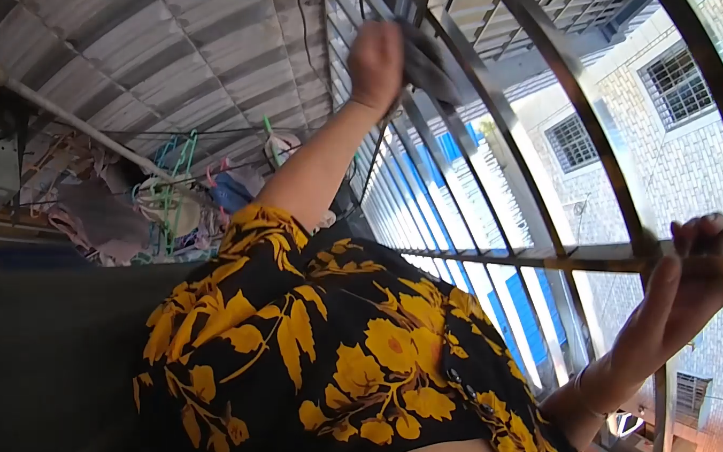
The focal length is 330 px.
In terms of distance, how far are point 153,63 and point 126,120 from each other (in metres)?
0.22

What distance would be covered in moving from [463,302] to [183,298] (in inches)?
13.36

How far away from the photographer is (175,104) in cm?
78.6

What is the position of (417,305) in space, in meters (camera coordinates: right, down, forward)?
(0.050, 0.071, 0.282)

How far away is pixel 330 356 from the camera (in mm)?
181

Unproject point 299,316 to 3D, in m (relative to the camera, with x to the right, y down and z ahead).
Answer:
(-0.037, 0.055, 0.193)

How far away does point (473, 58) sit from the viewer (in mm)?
308

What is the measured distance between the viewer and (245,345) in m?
0.16

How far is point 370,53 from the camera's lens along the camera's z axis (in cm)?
34.7

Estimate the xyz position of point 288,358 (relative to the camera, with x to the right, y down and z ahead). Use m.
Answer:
(-0.039, 0.074, 0.170)

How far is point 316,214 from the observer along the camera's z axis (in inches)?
15.57

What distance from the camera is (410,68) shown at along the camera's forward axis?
1.235 ft

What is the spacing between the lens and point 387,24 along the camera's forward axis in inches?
13.10

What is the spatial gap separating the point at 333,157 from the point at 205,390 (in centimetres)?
30.1

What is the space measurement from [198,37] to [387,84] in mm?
506

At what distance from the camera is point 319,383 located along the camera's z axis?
0.17 meters
